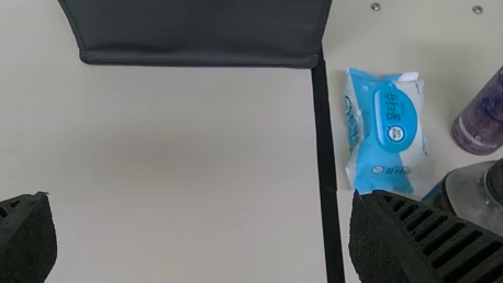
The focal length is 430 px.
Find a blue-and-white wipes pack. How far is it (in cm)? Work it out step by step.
Position in the image: (390, 160)
Opposite edges: (348, 134), (422, 133)
Size in the image = √((422 − 348)² + (134 − 133)²) = 74 px
Physical size ≈ 7.9 cm
Depth = focal length × physical size / size in the image = 430 × 7.9 / 74 = 45.9 cm
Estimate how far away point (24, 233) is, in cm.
9.5
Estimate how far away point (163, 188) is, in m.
0.472
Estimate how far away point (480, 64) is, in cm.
55.1
